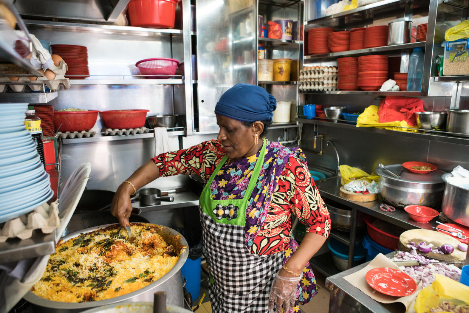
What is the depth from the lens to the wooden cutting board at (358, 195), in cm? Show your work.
Edge pixels: (339, 191), (376, 199)
Real span parallel to the image plane ≈ 33.7 cm
Apparent span = √((376 − 339)² + (199 − 191)²) = 38 px
Focal length ≈ 320 px
Distance from the camera = focal length × real span ÷ apparent span = 320 × 33.7 ÷ 38 = 283.8 cm
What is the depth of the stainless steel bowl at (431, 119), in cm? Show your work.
Edge pixels: (416, 120), (446, 120)
Real span parallel to the image plane ≈ 24.3 cm
Apparent span = 446 − 416 = 30 px
Distance from the camera = focal length × real span ÷ apparent span = 320 × 24.3 ÷ 30 = 259.2 cm
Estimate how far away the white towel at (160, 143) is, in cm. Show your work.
Edge pixels: (160, 127), (162, 153)
Real span parallel to the image plane ≈ 26.2 cm
Apparent span = √((162 − 160)² + (153 − 127)²) = 26 px
Distance from the camera = focal length × real span ÷ apparent span = 320 × 26.2 ÷ 26 = 322.5 cm
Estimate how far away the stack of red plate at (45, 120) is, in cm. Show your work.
Edge pixels: (43, 104), (46, 136)
Real span parallel to the image plane ≈ 22.1 cm
Apparent span = √((46 − 43)² + (136 − 104)²) = 32 px
Distance from the camera = focal length × real span ÷ apparent span = 320 × 22.1 ÷ 32 = 221.0 cm
